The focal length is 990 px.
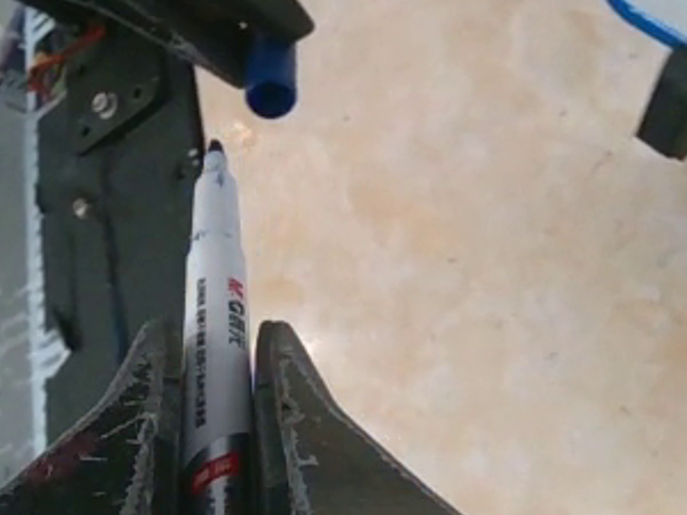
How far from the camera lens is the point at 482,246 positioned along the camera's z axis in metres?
0.348

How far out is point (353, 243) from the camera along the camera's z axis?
1.263ft

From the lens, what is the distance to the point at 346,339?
376 mm

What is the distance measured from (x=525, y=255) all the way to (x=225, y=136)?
16.8 centimetres

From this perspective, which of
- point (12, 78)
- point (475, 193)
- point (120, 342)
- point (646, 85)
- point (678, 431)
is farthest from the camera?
point (12, 78)

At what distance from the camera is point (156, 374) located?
0.112m

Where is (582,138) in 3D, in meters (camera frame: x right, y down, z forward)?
(0.078, -0.040, 0.333)

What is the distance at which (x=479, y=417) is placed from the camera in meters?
0.333

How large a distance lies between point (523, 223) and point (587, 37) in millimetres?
67

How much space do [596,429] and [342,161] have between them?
150mm

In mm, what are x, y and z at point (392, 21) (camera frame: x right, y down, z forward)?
(19, -96, 400)

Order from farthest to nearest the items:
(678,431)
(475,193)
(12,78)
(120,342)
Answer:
(12,78) > (120,342) > (475,193) > (678,431)

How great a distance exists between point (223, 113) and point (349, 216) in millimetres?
100

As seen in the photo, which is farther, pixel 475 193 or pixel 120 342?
pixel 120 342

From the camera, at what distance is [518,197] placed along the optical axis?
34.3 centimetres

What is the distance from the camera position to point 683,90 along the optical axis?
0.274m

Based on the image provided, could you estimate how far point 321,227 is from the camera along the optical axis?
1.304 feet

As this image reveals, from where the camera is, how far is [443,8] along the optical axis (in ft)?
1.259

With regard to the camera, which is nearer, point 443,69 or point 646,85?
point 646,85

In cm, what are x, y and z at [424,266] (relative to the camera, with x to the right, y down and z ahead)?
(2.8, 0.3, 36.2)

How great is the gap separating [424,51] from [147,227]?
159mm

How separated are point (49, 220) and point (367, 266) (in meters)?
0.214

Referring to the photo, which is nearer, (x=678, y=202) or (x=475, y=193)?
(x=678, y=202)
